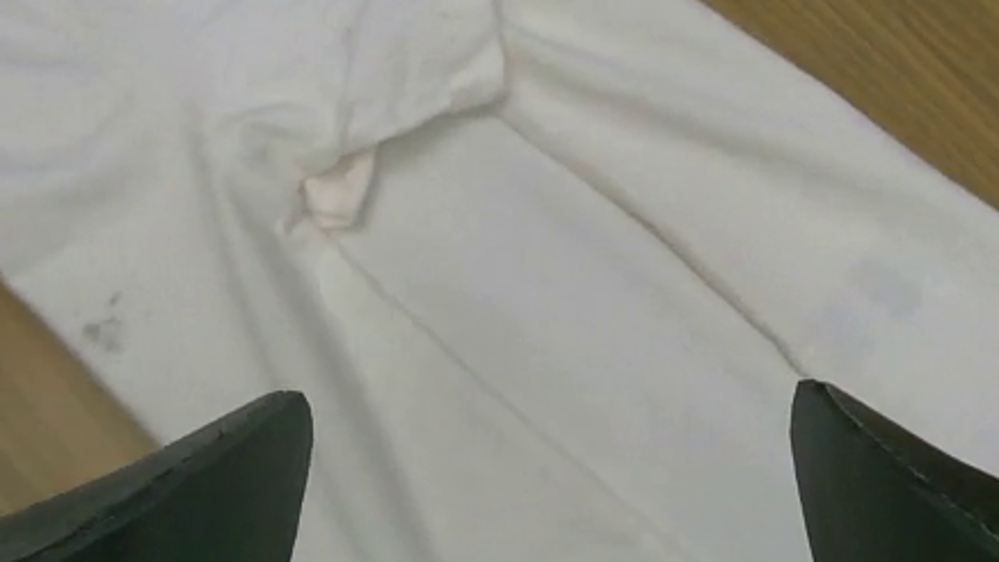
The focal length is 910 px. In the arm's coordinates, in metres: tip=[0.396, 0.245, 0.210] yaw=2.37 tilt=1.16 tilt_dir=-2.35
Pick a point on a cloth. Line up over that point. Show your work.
Cloth: pixel (280, 94)
Going straight down, the gripper lands at: (557, 483)
Error right in the image ≈ -0.103 m
Error up in the image ≈ 0.140 m
Image right, in the arm's axes = (cos(yaw), sin(yaw)) = (cos(2.37), sin(2.37)) = (-0.717, 0.697)
Image up, in the arm's axes = (-sin(yaw), cos(yaw)) = (-0.697, -0.717)
Move = error right × image right + error up × image up = -0.103 × (-0.717, 0.697) + 0.140 × (-0.697, -0.717) = (-0.024, -0.172) m
Target = tip + move = (0.396, 0.245) + (-0.024, -0.172) = (0.372, 0.073) m
Length of the move = √((-0.024)² + (-0.172)²) = 0.174 m
Lined up before moving (within 0.02 m)? 0.174 ≥ 0.02, so no
